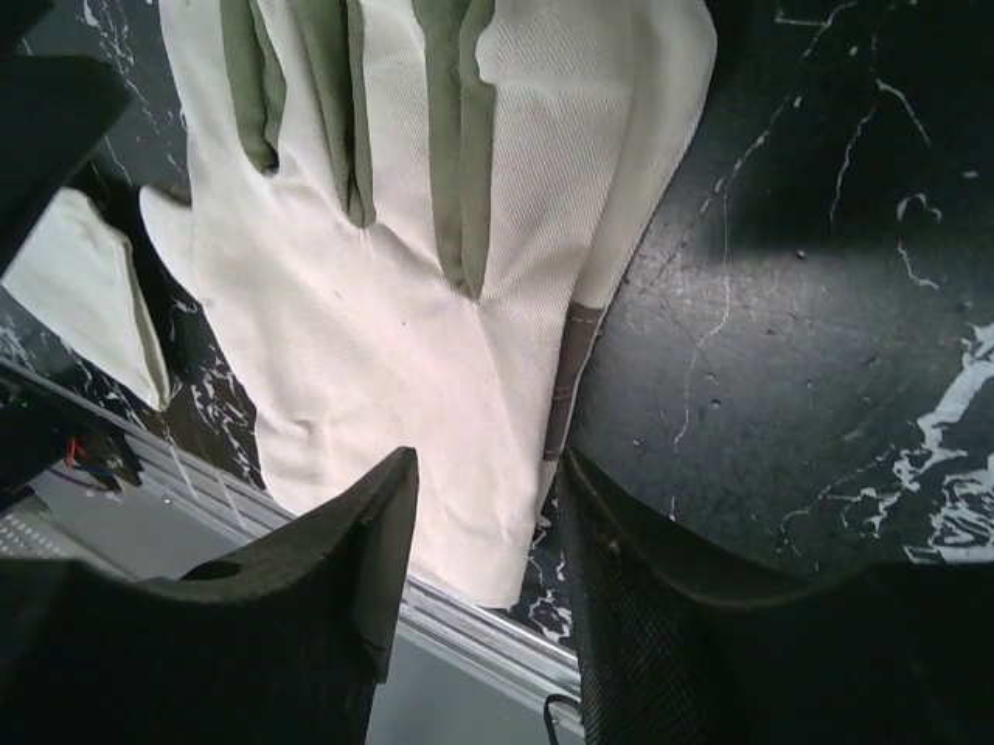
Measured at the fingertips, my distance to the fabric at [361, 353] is 9 centimetres.
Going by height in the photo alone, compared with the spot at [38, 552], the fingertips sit higher.
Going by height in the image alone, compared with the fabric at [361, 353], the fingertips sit lower.
